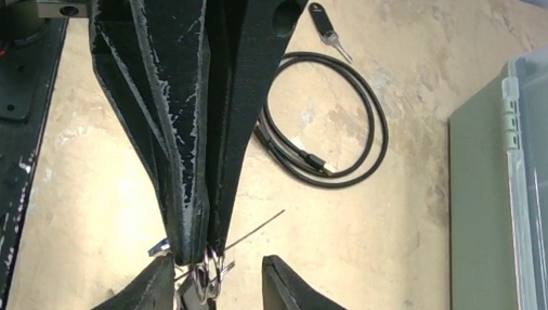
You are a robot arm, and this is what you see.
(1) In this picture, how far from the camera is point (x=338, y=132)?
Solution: 0.528m.
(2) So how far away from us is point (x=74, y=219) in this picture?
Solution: 0.380m.
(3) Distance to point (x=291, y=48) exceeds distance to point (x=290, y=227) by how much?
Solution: 0.086m.
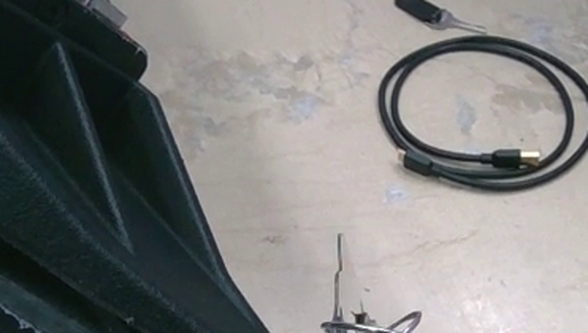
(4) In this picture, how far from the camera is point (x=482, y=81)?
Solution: 0.539m.
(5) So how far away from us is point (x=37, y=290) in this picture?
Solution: 0.105m.
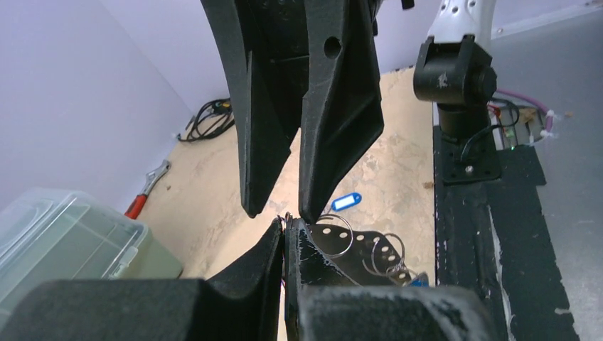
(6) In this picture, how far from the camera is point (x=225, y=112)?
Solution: 0.888m.
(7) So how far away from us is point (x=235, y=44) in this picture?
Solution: 0.152m.
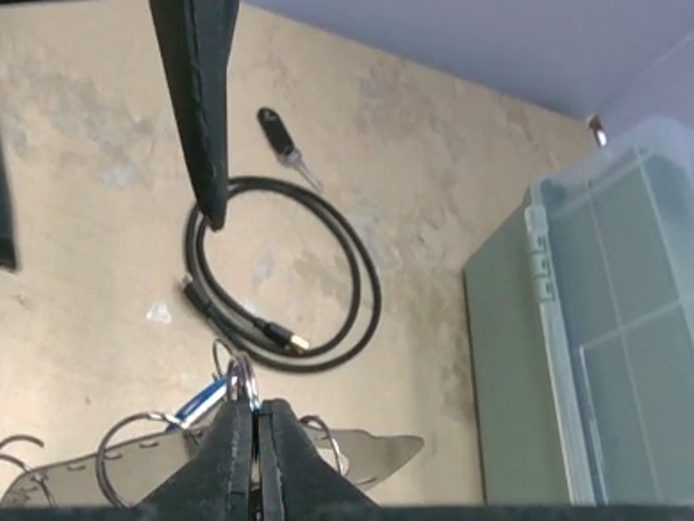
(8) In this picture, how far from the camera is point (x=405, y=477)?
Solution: 0.543m.
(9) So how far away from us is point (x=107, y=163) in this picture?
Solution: 0.540m.
